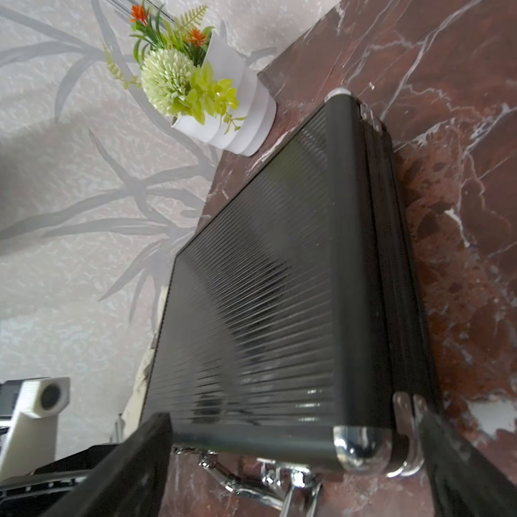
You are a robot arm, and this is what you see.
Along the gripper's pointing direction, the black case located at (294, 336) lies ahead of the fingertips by 55 millimeters.
